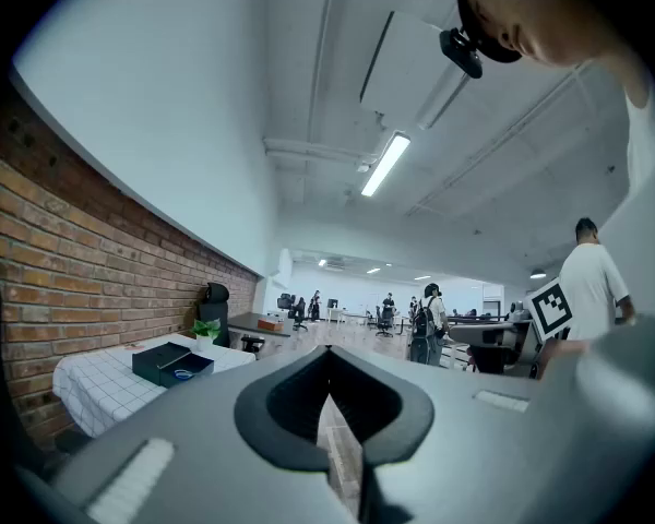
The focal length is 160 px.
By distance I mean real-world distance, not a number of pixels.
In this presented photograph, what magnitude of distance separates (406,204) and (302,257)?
3.446 metres

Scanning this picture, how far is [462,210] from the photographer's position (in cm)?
312.2

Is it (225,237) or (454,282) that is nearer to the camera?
(225,237)

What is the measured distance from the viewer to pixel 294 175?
2.472m

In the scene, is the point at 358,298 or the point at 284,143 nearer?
the point at 284,143

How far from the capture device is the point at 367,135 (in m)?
1.860

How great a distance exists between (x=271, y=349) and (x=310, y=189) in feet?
10.692

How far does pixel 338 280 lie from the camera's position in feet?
18.071

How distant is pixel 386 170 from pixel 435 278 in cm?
418.0

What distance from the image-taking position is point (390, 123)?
1274mm

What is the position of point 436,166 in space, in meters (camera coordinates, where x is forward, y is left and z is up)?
(2.211, -1.781, 1.574)

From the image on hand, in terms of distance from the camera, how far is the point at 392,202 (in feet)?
11.127

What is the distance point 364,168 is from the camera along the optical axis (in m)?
1.894

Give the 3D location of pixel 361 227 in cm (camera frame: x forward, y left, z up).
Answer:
(343.8, -73.2, 73.5)

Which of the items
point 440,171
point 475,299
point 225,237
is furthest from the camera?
point 475,299

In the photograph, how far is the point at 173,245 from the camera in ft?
2.606

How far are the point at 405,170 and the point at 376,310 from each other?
13.821 ft

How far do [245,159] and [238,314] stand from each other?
1.888m

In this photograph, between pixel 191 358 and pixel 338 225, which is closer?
pixel 191 358

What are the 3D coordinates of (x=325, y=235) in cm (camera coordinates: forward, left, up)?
(331.9, 3.3, 54.5)

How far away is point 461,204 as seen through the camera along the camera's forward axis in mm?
2940

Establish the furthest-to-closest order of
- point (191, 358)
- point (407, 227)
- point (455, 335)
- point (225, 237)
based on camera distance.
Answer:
1. point (407, 227)
2. point (225, 237)
3. point (191, 358)
4. point (455, 335)

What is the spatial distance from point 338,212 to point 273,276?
1915 mm
